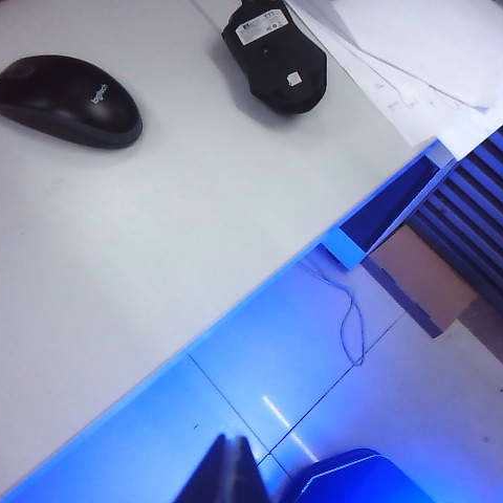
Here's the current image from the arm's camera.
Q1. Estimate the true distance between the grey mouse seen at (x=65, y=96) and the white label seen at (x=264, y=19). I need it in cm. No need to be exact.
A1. 18

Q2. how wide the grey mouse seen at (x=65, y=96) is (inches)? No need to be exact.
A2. 2

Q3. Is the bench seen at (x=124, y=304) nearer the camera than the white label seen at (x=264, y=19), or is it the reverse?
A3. bench

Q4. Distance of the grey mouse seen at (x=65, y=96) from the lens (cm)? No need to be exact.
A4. 34

